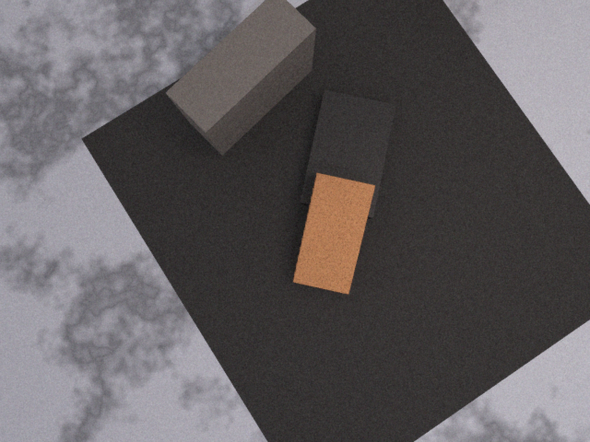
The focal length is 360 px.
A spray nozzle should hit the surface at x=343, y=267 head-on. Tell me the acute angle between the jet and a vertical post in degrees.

Around 13 deg.

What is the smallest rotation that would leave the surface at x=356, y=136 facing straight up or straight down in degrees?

Around 0 deg.

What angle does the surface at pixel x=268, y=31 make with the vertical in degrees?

Around 90 deg.

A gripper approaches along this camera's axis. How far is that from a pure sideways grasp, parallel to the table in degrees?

Around 85 deg.

